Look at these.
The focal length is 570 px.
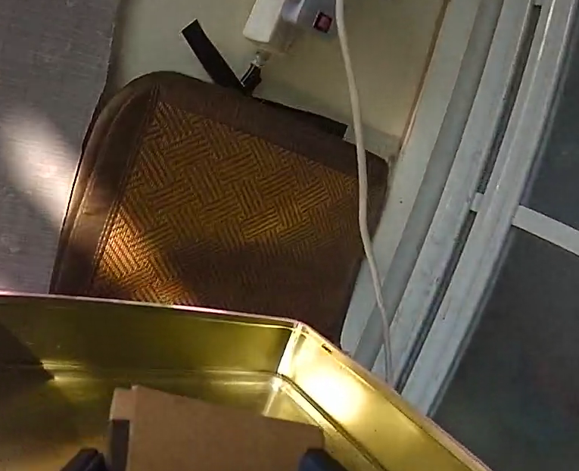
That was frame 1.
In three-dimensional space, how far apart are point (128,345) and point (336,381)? 17.7cm
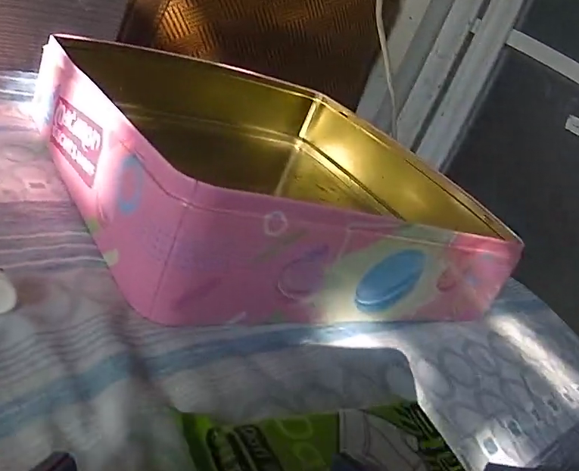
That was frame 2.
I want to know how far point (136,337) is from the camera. 23.1cm
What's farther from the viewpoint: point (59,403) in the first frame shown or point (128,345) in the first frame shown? Point (128,345) in the first frame shown
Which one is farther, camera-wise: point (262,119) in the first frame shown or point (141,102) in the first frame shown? Point (262,119) in the first frame shown
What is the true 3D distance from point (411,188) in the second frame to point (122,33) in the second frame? 30.1cm
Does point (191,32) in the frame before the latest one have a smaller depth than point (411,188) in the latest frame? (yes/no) Yes
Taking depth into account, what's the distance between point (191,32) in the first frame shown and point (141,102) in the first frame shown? 8.0cm
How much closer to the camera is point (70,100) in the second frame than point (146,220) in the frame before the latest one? 10.1cm
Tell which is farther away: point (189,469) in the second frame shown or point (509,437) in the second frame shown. Point (509,437) in the second frame shown
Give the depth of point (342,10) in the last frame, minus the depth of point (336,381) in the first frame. 15.9cm
